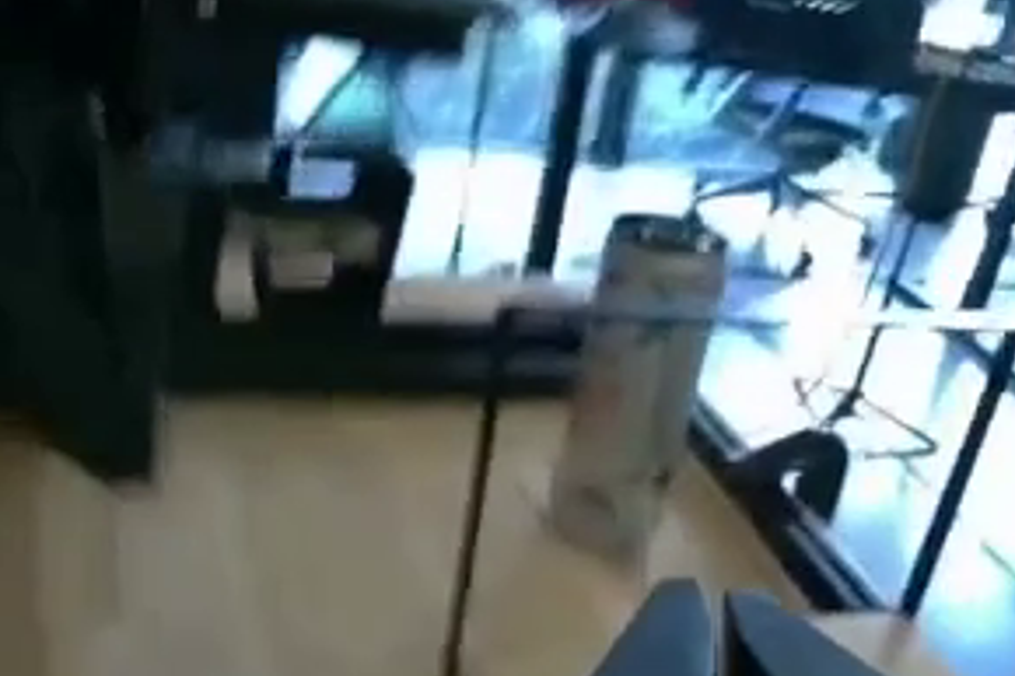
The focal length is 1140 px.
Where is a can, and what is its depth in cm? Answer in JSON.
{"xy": [663, 274], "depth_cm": 48.6}
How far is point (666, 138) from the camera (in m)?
3.769
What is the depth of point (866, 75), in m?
2.450
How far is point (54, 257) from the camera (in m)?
0.259
